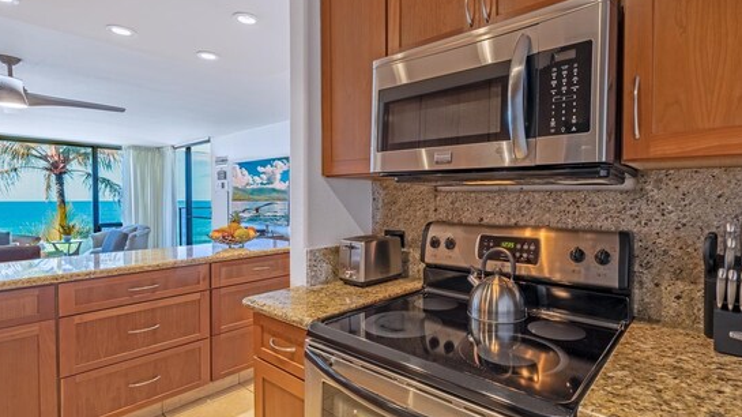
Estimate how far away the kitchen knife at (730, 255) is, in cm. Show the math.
Edges: (730, 237), (729, 269)
Real span across the view ≈ 7.5 cm
Span in pixels = √((730 - 729)² + (269 - 237)²) = 32 px
Focal length ≈ 400 px
Distance = focal length · real span / span in pixels = 400 · 7.5 / 32 = 93.8 cm
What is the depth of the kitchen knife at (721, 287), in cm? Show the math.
Edges: (722, 267), (720, 308)
Real span across the view ≈ 9.5 cm
Span in pixels = √((722 - 720)² + (308 - 267)²) = 41 px
Distance = focal length · real span / span in pixels = 400 · 9.5 / 41 = 92.7 cm
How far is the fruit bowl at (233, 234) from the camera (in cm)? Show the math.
Edges: (209, 234), (257, 234)
Real span across the view ≈ 34.0 cm
Span in pixels = 257 - 209 = 48 px
Distance = focal length · real span / span in pixels = 400 · 34.0 / 48 = 283.3 cm
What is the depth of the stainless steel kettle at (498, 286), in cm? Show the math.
Edges: (497, 247), (497, 325)
Real span across the view ≈ 23.6 cm
Span in pixels = 325 - 247 = 78 px
Distance = focal length · real span / span in pixels = 400 · 23.6 / 78 = 121.0 cm
